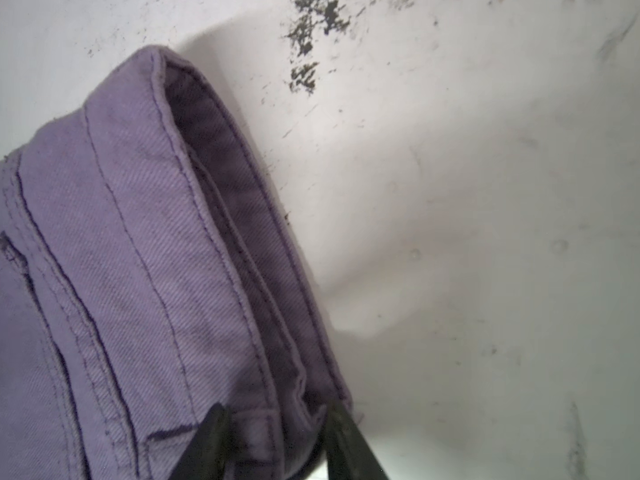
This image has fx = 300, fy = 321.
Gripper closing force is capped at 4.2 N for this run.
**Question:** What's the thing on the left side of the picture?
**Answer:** It's a purple piece of stitched fabric, probably a garment.

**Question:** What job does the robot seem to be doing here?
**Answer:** Handling or folding a garment

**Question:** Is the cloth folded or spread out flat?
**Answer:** It's folded over on itself in layers.

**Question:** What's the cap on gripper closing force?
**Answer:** The closing force is capped at 4.2 N.

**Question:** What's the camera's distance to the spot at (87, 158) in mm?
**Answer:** The camera is 95 mm from the spot at (87, 158).

